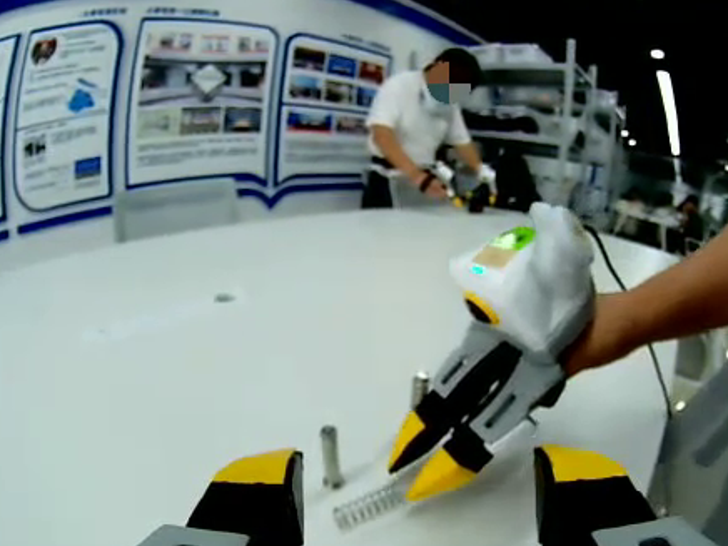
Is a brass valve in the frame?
No.

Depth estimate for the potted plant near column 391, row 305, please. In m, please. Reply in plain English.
I can't tell, because I don't see any potted plant.

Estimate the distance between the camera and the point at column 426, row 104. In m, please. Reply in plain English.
I'd say 1.457 m.

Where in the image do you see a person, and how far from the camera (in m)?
column 429, row 127, 1.505 m

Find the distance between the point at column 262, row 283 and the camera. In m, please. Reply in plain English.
0.627 m from the camera.

